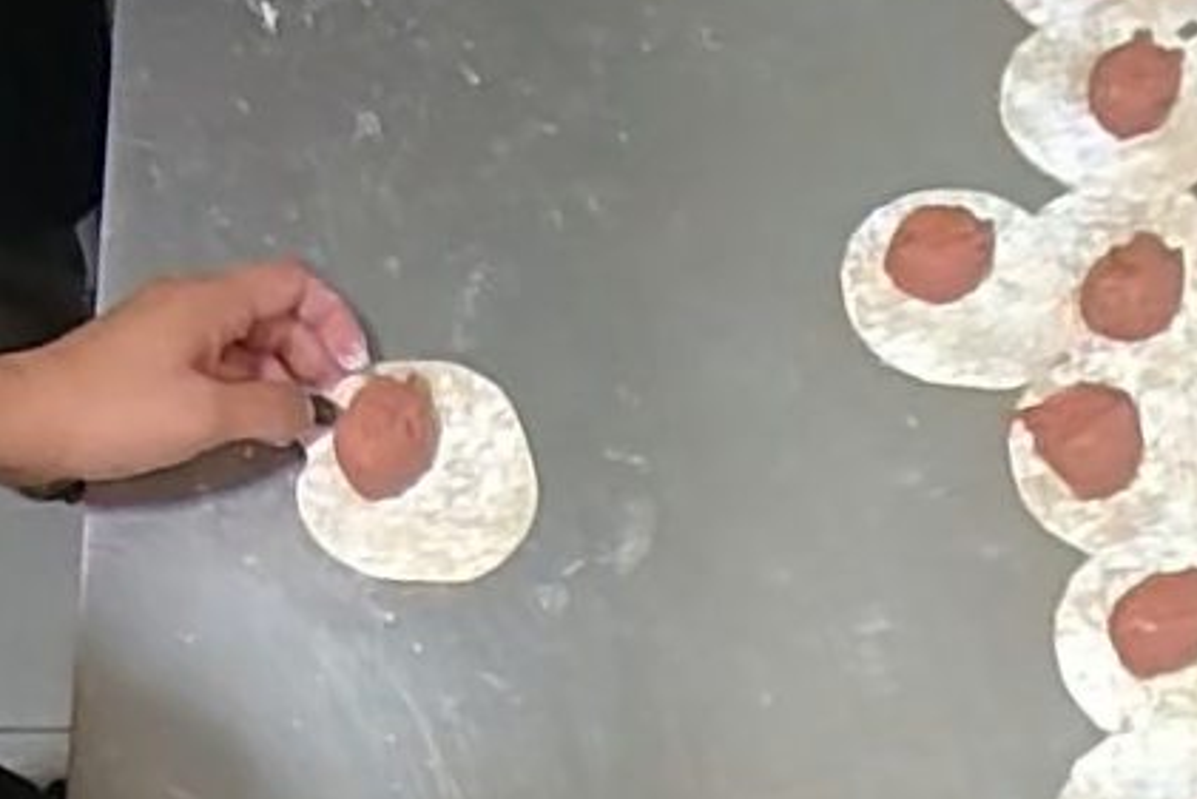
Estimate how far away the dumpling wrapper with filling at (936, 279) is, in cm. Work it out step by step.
Edges: (839, 291), (1057, 291)
True size ≈ 8.2 cm
Apparent size = 1057 − 839 = 218 px
Focal length ≈ 1630 px
Depth = focal length × true size / apparent size = 1630 × 8.2 / 218 = 61.3 cm
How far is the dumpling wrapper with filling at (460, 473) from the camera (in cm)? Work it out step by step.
Edges: (295, 481), (539, 481)
True size ≈ 8.7 cm
Apparent size = 539 − 295 = 244 px
Depth = focal length × true size / apparent size = 1630 × 8.7 / 244 = 58.1 cm
